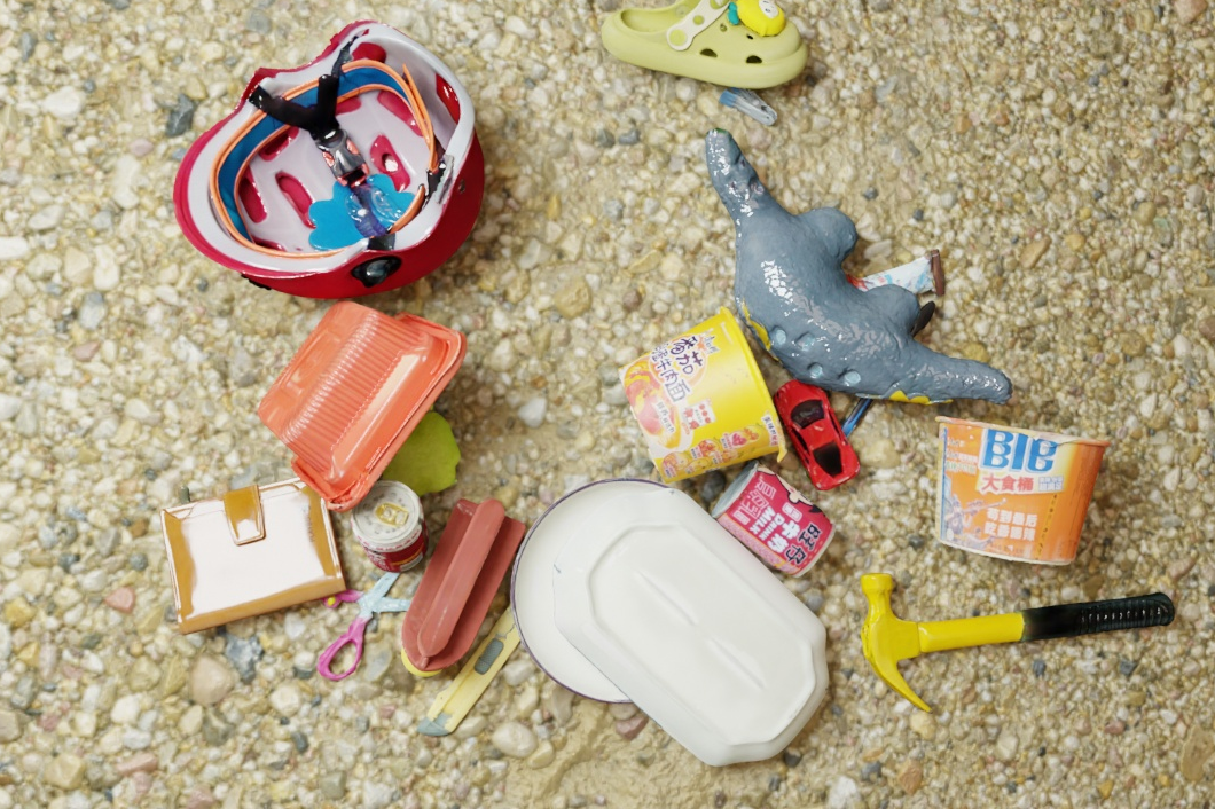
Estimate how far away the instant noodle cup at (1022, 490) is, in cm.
93.3
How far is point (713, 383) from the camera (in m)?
0.847
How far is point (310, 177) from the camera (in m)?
0.789
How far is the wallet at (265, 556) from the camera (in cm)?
87.4
